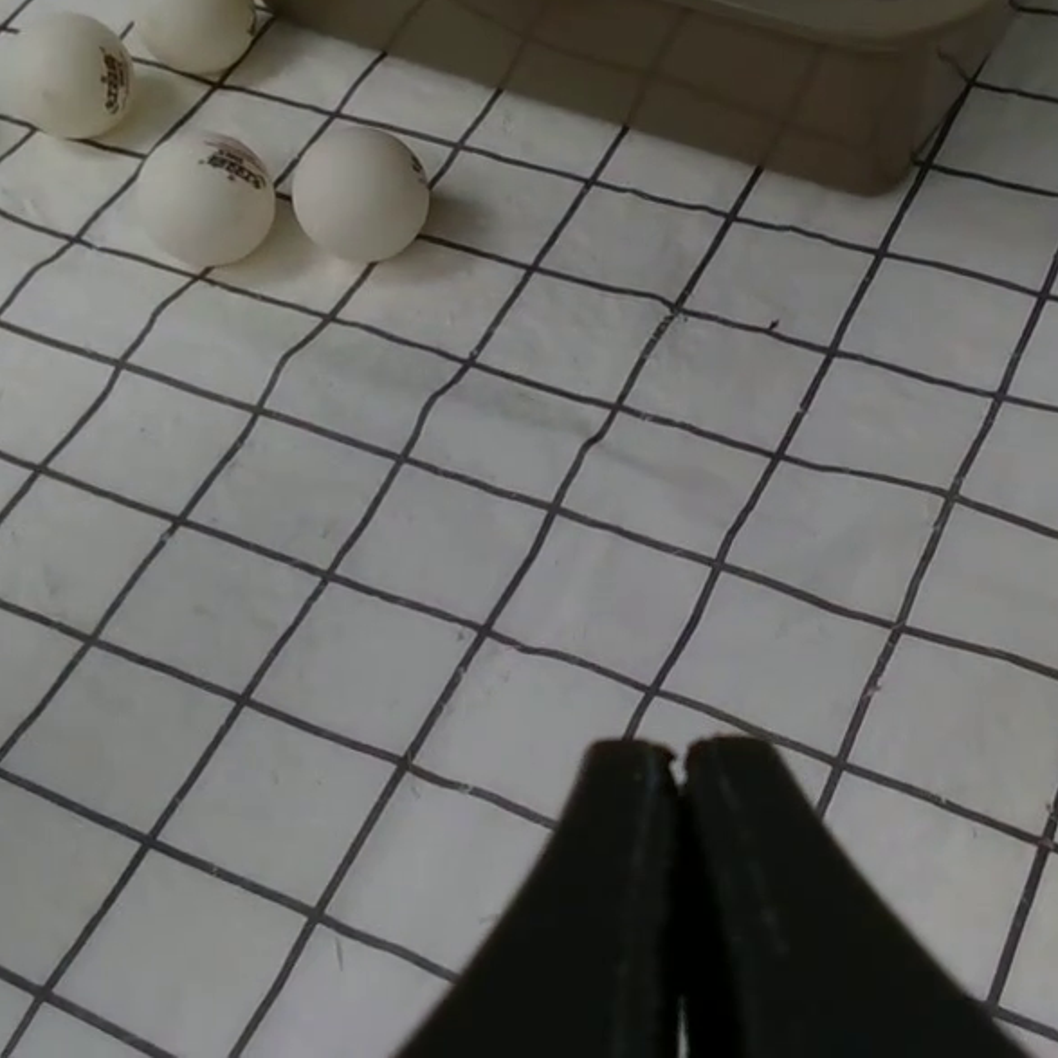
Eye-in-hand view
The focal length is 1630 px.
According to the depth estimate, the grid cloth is 0.444 m from the camera.
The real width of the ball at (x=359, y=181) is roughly 0.041 m.
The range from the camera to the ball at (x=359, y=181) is 0.486 m.
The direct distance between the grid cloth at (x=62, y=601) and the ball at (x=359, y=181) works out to 0.148 m.
